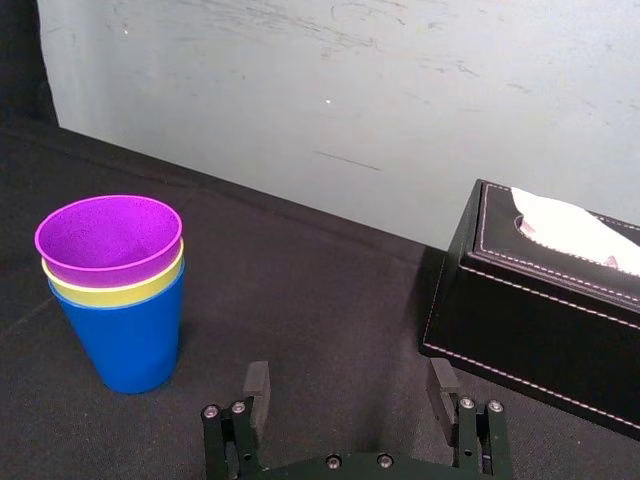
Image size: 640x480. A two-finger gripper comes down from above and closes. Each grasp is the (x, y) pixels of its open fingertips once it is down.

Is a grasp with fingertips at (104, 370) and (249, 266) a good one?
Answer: No

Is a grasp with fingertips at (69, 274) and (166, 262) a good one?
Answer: No

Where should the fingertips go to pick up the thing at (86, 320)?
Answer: [[23, 293], [203, 259]]

